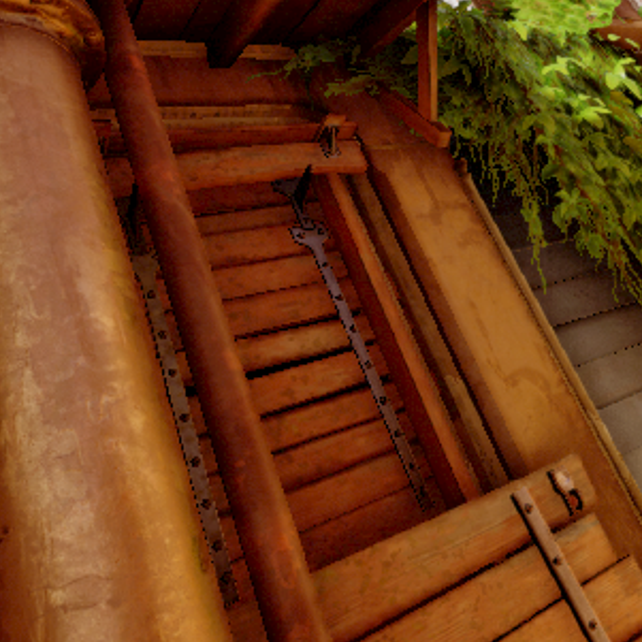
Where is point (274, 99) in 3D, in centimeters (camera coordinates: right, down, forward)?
(-26, -129, 391)

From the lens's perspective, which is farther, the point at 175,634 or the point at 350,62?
the point at 350,62

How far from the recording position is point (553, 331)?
3.95 metres

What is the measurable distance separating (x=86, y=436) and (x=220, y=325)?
2.05 feet

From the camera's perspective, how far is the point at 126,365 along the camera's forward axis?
2046 mm

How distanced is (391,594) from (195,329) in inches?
51.1

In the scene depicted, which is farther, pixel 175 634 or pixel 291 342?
pixel 291 342

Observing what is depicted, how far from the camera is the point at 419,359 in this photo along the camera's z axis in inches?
134

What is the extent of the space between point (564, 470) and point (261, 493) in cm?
171

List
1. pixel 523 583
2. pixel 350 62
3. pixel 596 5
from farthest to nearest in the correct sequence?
1. pixel 596 5
2. pixel 350 62
3. pixel 523 583

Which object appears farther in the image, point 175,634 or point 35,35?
point 35,35

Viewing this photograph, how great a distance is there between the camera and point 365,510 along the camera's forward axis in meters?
3.19

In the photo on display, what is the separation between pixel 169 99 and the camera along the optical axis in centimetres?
368

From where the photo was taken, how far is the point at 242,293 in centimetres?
350

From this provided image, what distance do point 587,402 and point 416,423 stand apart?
1112mm

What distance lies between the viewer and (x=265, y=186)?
3835 mm

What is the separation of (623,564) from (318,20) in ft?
10.6

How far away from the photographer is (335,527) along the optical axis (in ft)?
10.2

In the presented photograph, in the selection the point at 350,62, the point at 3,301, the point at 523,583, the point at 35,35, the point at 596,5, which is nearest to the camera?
the point at 3,301

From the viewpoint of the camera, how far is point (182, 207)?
2.57 meters

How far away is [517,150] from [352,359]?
6.12 feet

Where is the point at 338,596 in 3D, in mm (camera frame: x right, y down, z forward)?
(96, 991, 2765)

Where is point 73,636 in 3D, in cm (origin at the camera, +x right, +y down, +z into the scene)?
(-50, 66, 174)
